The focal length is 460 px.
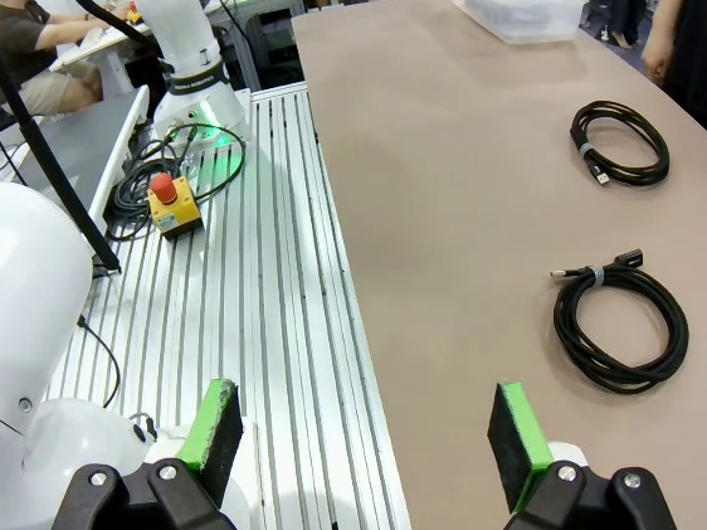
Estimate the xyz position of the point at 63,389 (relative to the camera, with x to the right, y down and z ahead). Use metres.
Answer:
(-0.435, 0.187, 0.567)

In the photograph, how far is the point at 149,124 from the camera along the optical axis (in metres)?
1.02

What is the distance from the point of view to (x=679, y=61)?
671 millimetres

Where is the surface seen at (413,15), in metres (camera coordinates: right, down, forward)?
(0.133, -0.550, 0.896)

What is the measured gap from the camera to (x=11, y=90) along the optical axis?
0.40 meters

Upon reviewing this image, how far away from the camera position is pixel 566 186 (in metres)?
0.49

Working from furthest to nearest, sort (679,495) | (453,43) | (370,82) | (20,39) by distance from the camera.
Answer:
(20,39)
(453,43)
(370,82)
(679,495)

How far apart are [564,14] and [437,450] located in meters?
0.78

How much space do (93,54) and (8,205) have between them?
2377mm

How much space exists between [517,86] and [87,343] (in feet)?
2.59

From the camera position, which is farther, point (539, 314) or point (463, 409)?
point (539, 314)

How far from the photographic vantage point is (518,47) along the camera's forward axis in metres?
0.74

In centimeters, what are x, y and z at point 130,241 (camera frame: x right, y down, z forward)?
(-40.5, -4.3, 75.7)

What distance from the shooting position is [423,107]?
63.3 centimetres

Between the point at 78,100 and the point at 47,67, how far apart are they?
11.55 inches

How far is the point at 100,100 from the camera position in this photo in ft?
7.07

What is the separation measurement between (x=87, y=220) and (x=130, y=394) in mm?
250

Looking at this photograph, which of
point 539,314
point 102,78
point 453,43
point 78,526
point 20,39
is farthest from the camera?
point 102,78

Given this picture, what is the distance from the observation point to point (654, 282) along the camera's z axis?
0.38m

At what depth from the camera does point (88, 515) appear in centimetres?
7.2

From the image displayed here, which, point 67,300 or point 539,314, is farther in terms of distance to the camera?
point 539,314

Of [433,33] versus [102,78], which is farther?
[102,78]

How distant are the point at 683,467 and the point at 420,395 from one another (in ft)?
0.78
